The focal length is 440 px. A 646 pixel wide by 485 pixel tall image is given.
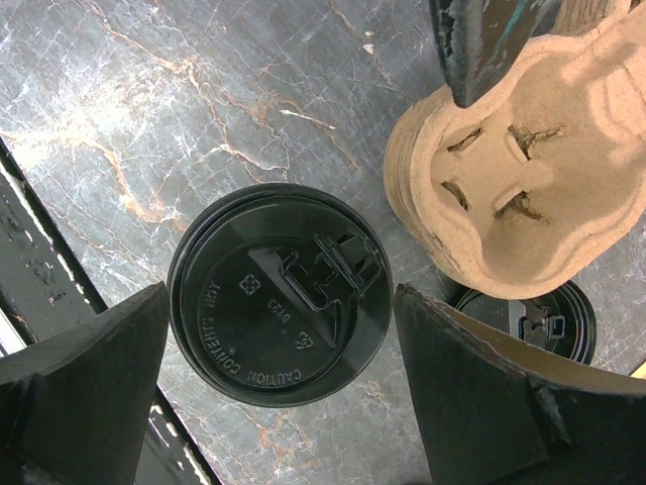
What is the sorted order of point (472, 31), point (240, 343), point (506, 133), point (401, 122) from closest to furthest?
point (472, 31) → point (240, 343) → point (401, 122) → point (506, 133)

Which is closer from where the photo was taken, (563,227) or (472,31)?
(472,31)

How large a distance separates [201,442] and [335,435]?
0.295 ft

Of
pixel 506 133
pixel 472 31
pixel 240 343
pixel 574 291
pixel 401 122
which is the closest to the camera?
pixel 472 31

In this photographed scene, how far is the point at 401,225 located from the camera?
27.8cm

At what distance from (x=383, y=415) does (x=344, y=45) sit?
23.7cm

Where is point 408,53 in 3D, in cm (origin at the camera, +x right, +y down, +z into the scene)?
(4.9, -11.1, 26.0)

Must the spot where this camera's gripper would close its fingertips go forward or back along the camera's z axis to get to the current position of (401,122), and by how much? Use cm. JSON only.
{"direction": "forward", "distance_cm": 6.8}

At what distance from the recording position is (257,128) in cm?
25.2

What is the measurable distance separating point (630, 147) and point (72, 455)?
0.253m

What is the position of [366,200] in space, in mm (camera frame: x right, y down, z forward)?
(26, -26, 271)

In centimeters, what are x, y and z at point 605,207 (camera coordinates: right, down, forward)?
(13.5, -1.7, 22.1)

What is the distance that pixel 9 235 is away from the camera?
0.237 metres

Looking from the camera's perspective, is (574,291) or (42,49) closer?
(42,49)

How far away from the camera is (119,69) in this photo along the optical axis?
0.764 feet

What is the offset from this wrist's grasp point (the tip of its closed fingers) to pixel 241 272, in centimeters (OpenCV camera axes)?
(-1.5, -0.6, 0.8)

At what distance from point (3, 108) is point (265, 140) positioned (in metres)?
0.146

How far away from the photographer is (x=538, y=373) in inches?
3.04

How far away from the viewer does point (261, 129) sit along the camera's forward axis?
25.2 cm

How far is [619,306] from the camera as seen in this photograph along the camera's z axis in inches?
12.44

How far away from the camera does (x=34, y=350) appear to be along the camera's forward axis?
8.5 centimetres

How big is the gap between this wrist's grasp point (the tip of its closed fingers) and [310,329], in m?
0.024

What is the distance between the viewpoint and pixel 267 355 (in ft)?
0.533

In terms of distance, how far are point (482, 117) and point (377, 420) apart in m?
0.207

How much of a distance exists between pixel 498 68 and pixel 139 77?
209 mm

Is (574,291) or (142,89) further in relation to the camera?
(574,291)

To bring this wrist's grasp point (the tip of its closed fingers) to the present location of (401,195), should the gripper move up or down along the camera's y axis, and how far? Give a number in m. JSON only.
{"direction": "up", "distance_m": 0.039}
